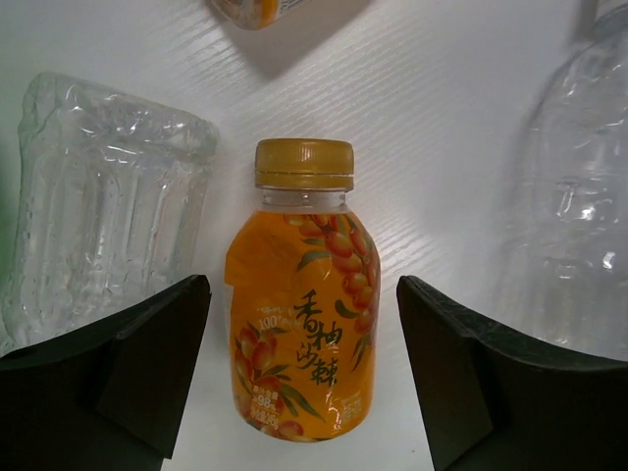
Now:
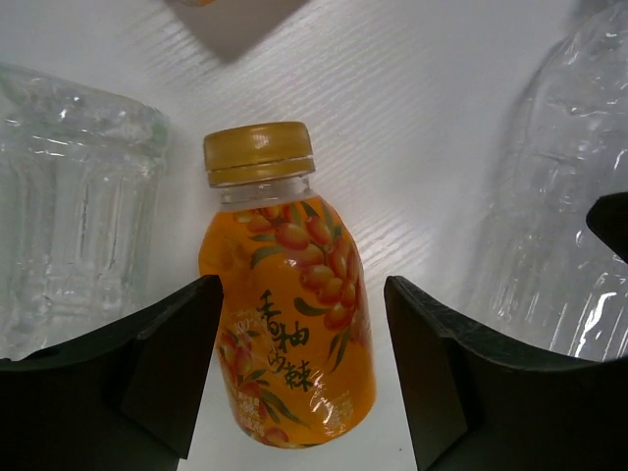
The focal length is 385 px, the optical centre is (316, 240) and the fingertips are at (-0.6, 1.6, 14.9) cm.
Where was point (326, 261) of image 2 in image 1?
[364, 270]
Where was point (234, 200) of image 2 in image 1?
[274, 202]
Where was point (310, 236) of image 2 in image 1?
[353, 247]
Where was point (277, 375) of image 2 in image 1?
[303, 370]
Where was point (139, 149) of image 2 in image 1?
[193, 158]
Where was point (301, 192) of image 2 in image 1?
[337, 206]
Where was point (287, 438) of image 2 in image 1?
[301, 431]
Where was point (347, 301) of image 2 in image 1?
[372, 309]
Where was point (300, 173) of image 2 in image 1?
[340, 189]
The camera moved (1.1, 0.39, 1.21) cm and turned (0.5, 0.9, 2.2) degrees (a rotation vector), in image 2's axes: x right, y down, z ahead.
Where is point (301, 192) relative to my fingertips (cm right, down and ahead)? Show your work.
Match in image 1: (337, 206)
Lens distortion: small
With the camera's turn undone = (337, 206) rotated by (-0.5, -0.9, -2.2) degrees = (330, 209)
Disparity in x = 330 - 301 = 29 px
Pixels from centre = 330 - 316 = 14 px
Depth = (focal length · move right - pixels from centre · move ahead) / disparity = (385 · 1.1 - 14 · 1.21) / 29 = (423.5 - 16.94) / 29 = 406.56 / 29 = 14.0 cm
Right of the camera = (x - centre x) · depth / focal length = (301 - 316) · 14.0 / 385 = -0.5 cm
Down from the camera = (y - centre y) · depth / focal length = (192 - 240) · 14.0 / 385 = -1.7 cm
From the fingertips = (right, down, depth) - fingertips = (-0.5, -1.7, 14.0) - (-0.6, 1.6, 14.9) = (0.1, -3.3, -0.9) cm
Would closing now pinch that exact spot? no
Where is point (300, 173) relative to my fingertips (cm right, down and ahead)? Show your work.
Match in image 1: (340, 189)
Lens distortion: small
With the camera's turn undone = (340, 189) rotated by (-0.5, -0.9, -2.2) degrees = (332, 192)
Disparity in x = 332 - 300 = 32 px
Pixels from centre = 332 - 316 = 16 px
Depth = (focal length · move right - pixels from centre · move ahead) / disparity = (385 · 1.1 - 16 · 1.21) / 32 = (423.5 - 19.36) / 32 = 404.14 / 32 = 12.6 cm
Right of the camera = (x - centre x) · depth / focal length = (300 - 316) · 12.6 / 385 = -0.5 cm
Down from the camera = (y - centre y) · depth / focal length = (173 - 240) · 12.6 / 385 = -2.2 cm
From the fingertips = (right, down, depth) - fingertips = (-0.5, -2.2, 12.6) - (-0.6, 1.6, 14.9) = (0.1, -3.8, -2.3) cm
Would closing now pinch that exact spot? no
